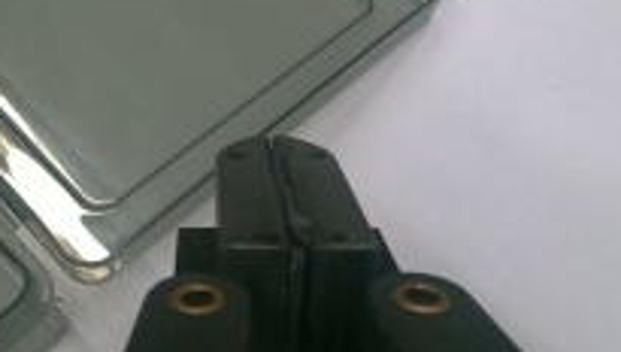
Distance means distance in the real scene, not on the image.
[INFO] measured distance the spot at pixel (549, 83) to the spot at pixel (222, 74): 10 centimeters.
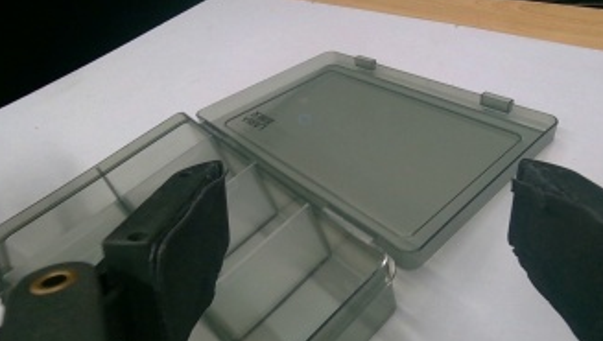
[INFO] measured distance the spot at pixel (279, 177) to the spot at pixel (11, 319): 15 centimeters.
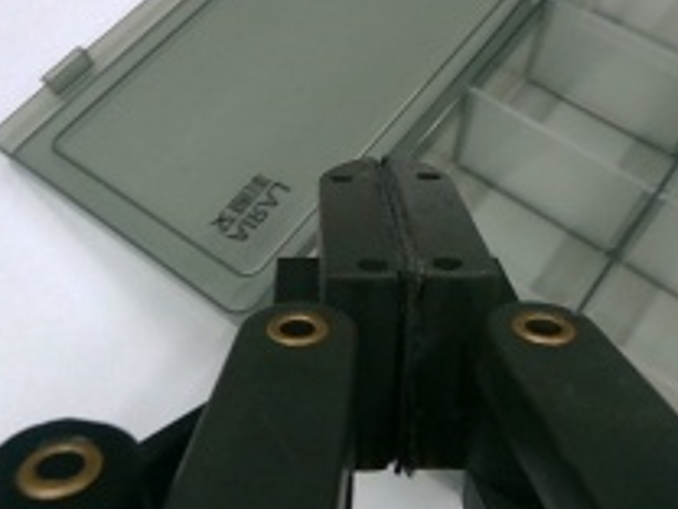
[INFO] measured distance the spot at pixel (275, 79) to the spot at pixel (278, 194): 6 centimeters.
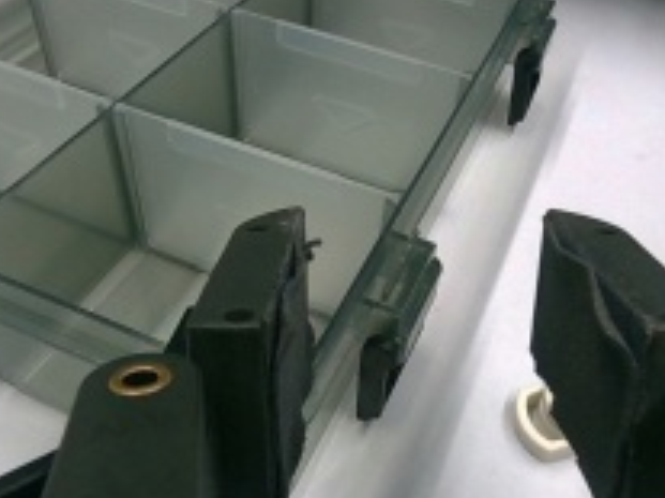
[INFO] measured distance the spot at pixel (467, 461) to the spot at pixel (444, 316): 4 centimeters.
